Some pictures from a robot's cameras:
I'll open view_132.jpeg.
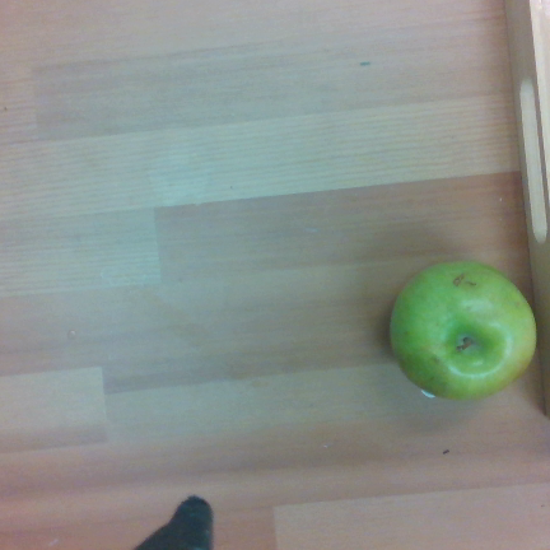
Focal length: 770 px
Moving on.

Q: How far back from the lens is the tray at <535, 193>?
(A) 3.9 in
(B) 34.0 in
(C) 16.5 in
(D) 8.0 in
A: (C) 16.5 in
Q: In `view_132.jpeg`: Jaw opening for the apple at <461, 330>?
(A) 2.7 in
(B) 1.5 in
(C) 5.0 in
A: (A) 2.7 in
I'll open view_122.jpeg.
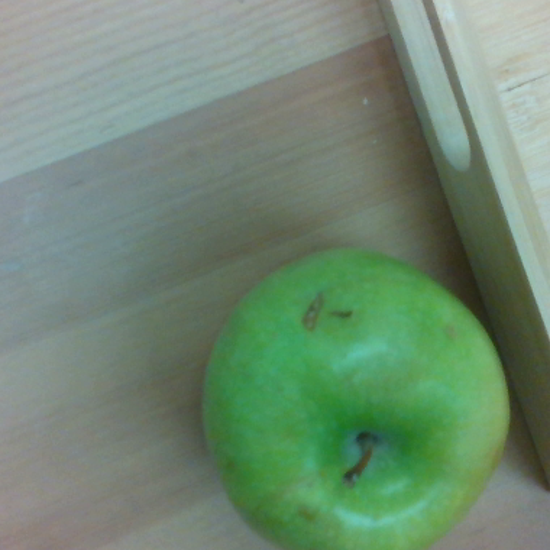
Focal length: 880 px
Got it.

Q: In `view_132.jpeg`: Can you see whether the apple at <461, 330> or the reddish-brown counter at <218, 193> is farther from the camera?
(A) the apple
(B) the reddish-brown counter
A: (B) the reddish-brown counter
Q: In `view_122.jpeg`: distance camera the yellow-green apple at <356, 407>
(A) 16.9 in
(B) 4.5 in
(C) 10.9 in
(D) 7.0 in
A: (D) 7.0 in
